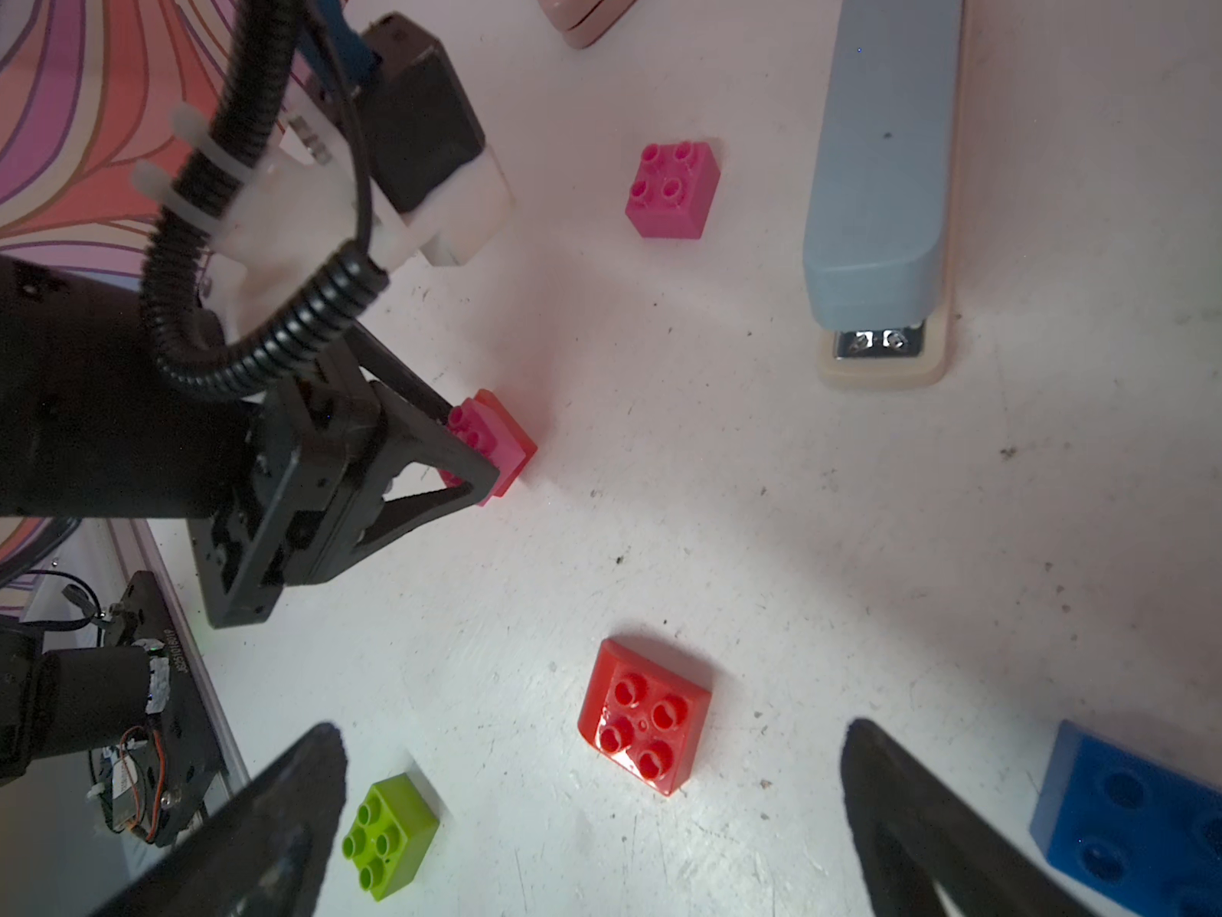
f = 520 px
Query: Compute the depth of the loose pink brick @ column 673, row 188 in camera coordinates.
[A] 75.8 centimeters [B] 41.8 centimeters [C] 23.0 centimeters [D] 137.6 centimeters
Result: [C]
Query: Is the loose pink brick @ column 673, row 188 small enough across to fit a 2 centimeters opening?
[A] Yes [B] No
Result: [B]
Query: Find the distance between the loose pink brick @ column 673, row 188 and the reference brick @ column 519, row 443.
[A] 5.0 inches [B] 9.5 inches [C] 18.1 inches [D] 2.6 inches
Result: [A]
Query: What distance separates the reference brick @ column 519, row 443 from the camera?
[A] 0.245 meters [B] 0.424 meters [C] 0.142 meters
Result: [A]
